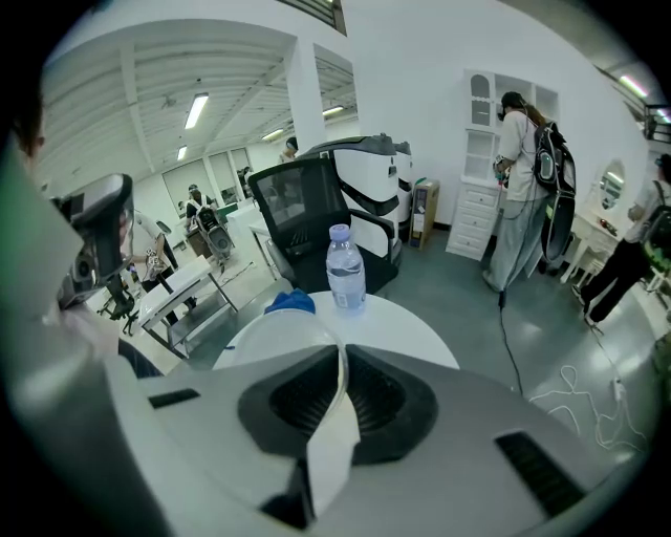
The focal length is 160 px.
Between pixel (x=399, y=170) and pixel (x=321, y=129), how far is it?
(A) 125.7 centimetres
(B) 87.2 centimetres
B
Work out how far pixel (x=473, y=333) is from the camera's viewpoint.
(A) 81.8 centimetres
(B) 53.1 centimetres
A
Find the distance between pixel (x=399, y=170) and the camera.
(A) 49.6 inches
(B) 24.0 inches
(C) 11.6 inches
A
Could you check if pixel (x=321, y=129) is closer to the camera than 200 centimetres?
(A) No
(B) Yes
B
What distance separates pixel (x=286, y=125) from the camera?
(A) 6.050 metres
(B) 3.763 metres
B
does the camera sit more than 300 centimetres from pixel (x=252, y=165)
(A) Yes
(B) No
A
